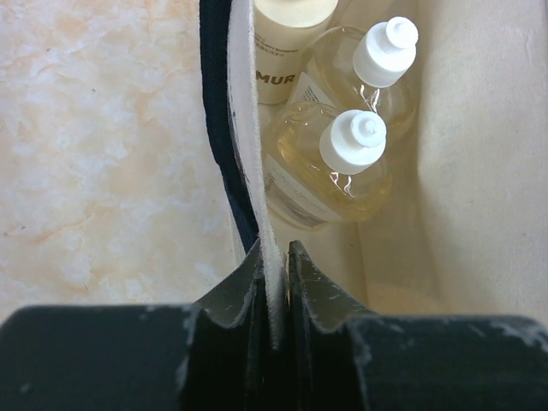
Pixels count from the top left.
Input: If I'm looking through this camera, how far away is the cream container @ x=287, y=43 (mm)? Return JSON.
Output: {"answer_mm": 243}
Input: Roughly how far is the cream container @ x=287, y=43 from the spot at x=375, y=81 in the actual scene (mm)? Return JSON.
Output: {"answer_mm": 91}
Input: what depth is the spot at x=103, y=177 at
Report lengths in mm. Return JSON.
Output: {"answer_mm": 315}
Input: Determine whether the spot at x=375, y=81 is positioned at a distance of less than 83 millimetres from the camera. Return JSON.
Output: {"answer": false}
Input: I want to know how far the spot at x=121, y=171 is from the camera. Report lengths in mm. Return JSON.
Output: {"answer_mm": 319}
Input: Could you estimate how far the spot at x=133, y=38 is from the camera (mm)? Return JSON.
Output: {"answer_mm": 341}
Input: Between the spot at x=368, y=149 and the spot at x=68, y=211, which is at greater depth? Return JSON.
Output: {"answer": "spot at x=68, y=211"}
Input: How far from the camera would you say the spot at x=490, y=241 is (mm)? Return JSON.
Output: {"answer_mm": 180}
